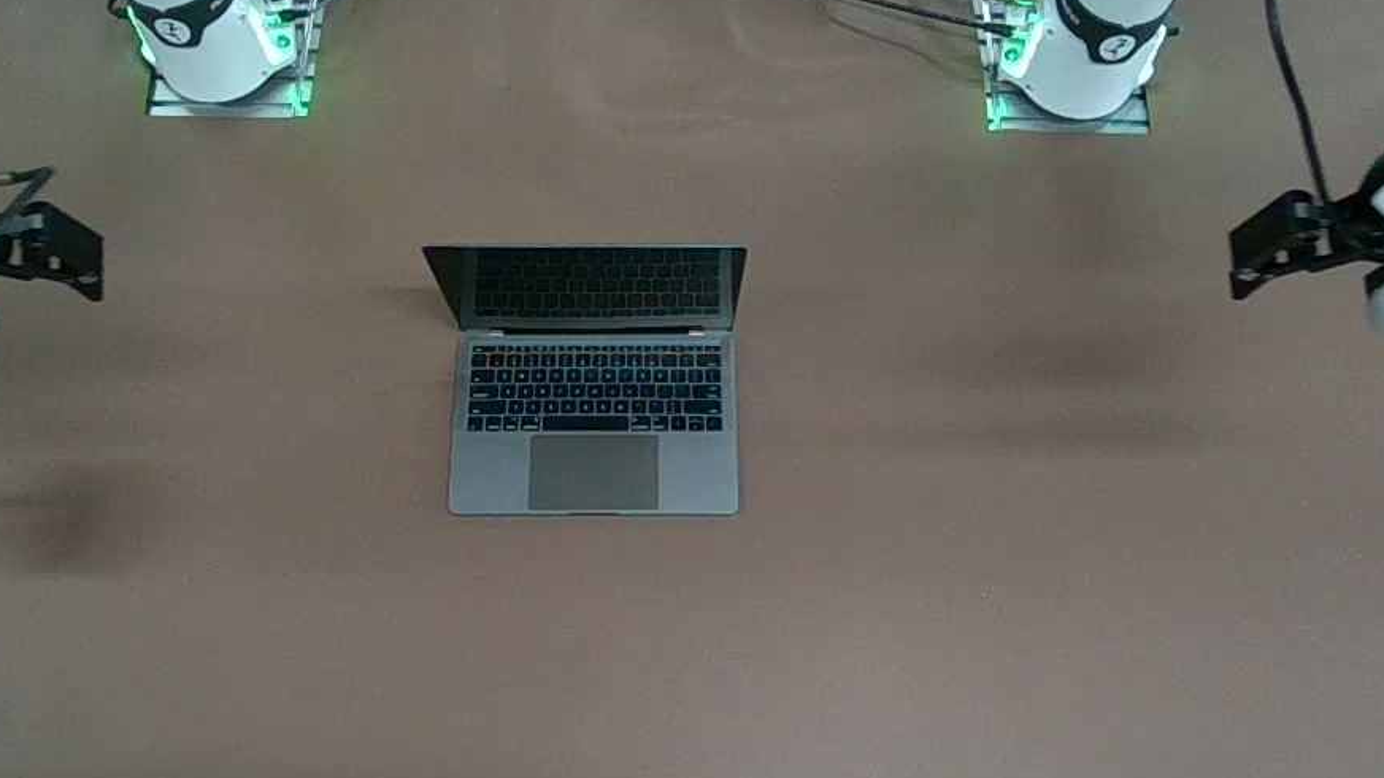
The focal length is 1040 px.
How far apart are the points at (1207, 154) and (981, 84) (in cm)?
27.6
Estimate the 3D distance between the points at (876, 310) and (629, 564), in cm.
40.4
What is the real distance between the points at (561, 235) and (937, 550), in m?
0.549
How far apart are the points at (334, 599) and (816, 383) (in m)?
0.563
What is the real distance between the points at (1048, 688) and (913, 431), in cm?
29.7
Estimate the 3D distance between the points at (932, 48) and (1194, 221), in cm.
37.5
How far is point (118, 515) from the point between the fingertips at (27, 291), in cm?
41.7
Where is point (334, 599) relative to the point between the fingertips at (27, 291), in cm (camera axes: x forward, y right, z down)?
33.0, 11.9, 25.8
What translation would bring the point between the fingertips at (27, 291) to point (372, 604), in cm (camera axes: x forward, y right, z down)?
33.0, 15.8, 26.3
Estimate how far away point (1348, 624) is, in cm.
105.5
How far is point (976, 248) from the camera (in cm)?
119.3
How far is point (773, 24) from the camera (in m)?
1.268
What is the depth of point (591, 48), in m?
1.270
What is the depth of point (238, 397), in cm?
113.3
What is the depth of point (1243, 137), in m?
1.238
